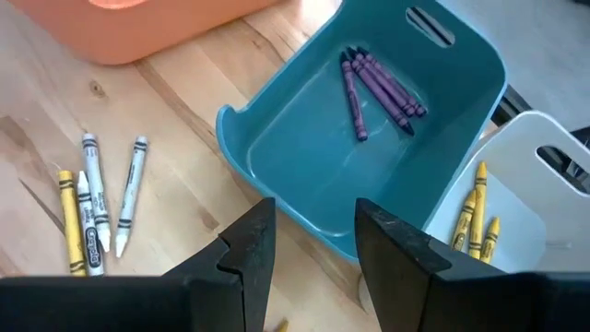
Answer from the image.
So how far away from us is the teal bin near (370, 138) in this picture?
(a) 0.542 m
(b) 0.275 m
(b) 0.275 m
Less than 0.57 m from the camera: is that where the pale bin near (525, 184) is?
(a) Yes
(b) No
(a) Yes
